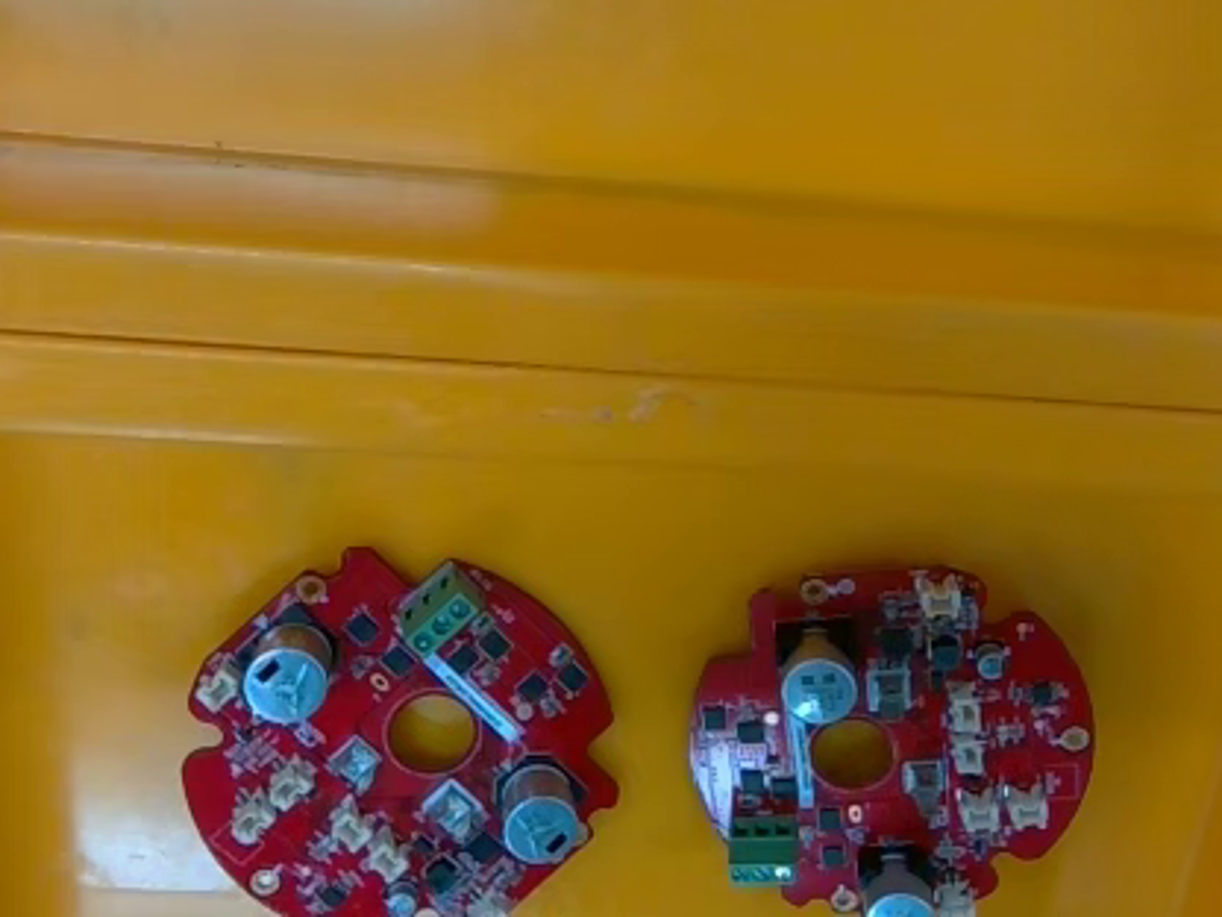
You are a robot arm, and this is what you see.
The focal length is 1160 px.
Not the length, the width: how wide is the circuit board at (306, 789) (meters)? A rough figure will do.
0.09 m.
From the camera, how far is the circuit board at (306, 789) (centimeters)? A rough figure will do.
25 cm.
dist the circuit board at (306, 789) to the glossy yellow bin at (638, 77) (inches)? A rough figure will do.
7 in.
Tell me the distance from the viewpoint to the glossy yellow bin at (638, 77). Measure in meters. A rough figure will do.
0.22 m.
